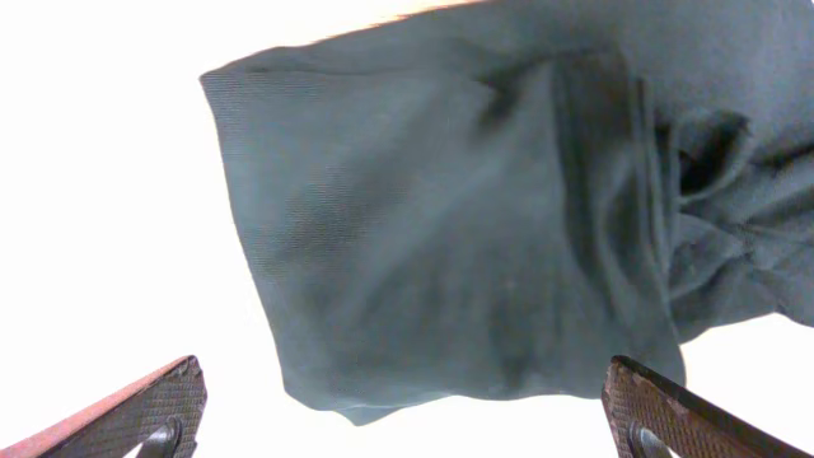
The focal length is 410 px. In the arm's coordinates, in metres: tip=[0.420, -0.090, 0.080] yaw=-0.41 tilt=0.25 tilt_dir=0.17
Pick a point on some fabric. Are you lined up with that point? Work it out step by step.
Fabric: at (518, 166)
Going straight down, the gripper lands at: (361, 243)
Error right in the image ~ 0.072 m
Error up in the image ~ 0.031 m
Image right, in the arm's axes = (cos(yaw), sin(yaw)) = (cos(-0.41), sin(-0.41)) = (0.917, -0.399)
Image up, in the arm's axes = (-sin(yaw), cos(yaw)) = (0.399, 0.917)
Move = error right * image right + error up * image up = 0.072 * (0.917, -0.399) + 0.031 * (0.399, 0.917) = (0.078, 0.000) m
Goal = tip + move = (0.420, -0.090) + (0.078, 0.000) = (0.498, -0.090) m
Length of the move = sqrt(0.078**2 + 0.000**2) = 0.078 m
Lined up (within 0.02 m)? 0.078 >= 0.02, so no
